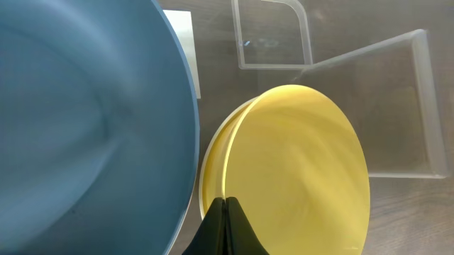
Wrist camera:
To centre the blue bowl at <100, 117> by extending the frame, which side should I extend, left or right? left
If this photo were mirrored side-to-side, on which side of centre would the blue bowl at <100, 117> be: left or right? right
